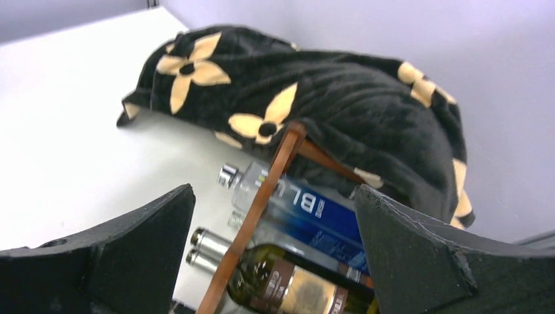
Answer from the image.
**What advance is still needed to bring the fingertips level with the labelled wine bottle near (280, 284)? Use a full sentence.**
Ignoring sideways offset, the labelled wine bottle near (280, 284) is ahead of the fingertips along the gripper's pointing direction by 0.021 meters.

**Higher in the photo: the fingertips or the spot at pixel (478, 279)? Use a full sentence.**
The fingertips are higher in the photo.

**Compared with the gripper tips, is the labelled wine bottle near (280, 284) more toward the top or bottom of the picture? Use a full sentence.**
The labelled wine bottle near (280, 284) is nearer the bottom of the picture than the gripper tips.

